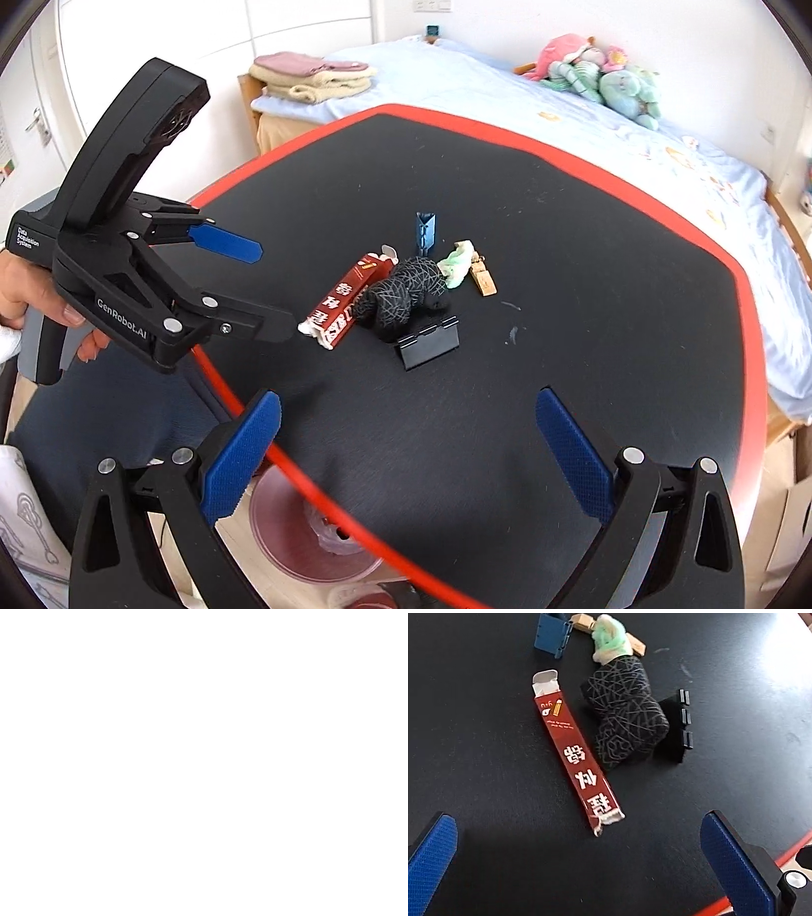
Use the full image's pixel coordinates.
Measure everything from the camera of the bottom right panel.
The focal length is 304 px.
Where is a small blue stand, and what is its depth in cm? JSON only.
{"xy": [553, 636], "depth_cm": 18.4}
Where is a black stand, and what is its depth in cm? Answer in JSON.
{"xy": [676, 728], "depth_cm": 17.2}
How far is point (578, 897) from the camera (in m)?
0.137
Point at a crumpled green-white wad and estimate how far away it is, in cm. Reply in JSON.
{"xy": [611, 636], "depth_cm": 19.3}
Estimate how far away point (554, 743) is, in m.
0.155
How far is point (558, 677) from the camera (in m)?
0.192
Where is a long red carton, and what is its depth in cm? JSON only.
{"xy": [578, 755], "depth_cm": 15.5}
